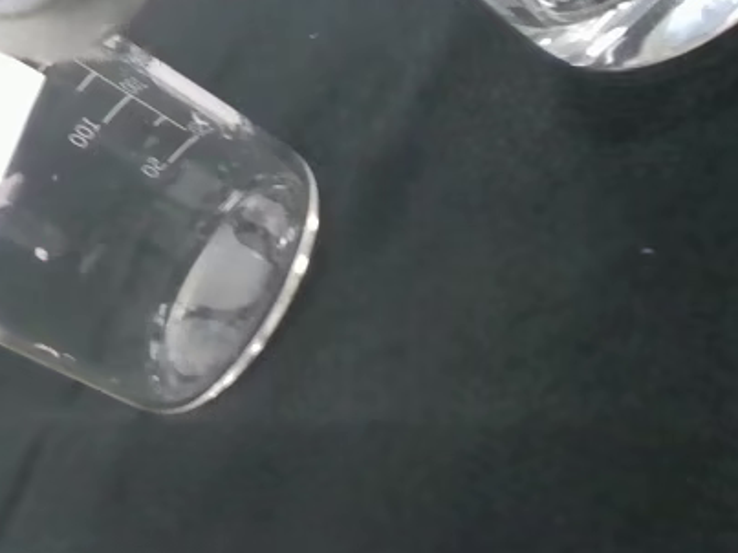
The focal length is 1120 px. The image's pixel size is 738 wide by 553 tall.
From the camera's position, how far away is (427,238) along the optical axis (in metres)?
0.18

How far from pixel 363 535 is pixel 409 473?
0.44 inches

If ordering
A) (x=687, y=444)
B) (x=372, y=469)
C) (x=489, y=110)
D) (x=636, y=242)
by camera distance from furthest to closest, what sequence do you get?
(x=489, y=110) → (x=372, y=469) → (x=636, y=242) → (x=687, y=444)

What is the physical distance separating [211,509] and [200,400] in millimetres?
28

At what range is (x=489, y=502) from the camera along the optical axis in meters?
0.14

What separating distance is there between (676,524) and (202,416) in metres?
0.12

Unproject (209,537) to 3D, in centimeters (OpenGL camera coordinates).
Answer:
(-2.7, -4.5, -19.2)

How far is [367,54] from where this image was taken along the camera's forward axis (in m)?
0.24

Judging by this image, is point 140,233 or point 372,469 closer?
point 372,469

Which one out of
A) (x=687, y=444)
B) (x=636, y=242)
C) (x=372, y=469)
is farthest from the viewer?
(x=372, y=469)

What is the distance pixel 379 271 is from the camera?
191mm

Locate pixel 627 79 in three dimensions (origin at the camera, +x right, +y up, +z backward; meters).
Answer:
(0.037, 0.028, -0.162)

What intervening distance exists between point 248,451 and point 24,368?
0.503ft

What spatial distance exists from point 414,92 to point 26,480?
0.14 m

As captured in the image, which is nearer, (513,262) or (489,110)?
(513,262)

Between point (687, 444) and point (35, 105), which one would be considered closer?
point (687, 444)

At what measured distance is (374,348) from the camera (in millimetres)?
180

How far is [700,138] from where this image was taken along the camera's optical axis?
0.471ft

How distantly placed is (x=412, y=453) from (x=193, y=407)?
0.08 meters

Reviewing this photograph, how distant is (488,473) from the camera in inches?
5.66

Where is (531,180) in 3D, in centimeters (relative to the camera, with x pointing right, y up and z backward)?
(2.4, 1.4, -16.9)

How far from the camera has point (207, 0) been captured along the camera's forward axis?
371 millimetres

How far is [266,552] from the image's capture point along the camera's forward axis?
17.6 cm
